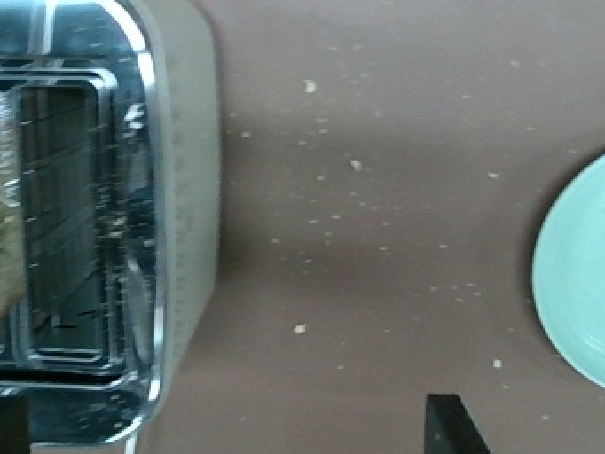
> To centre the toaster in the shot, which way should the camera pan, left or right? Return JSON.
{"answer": "left"}
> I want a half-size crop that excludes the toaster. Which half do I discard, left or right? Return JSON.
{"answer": "left"}
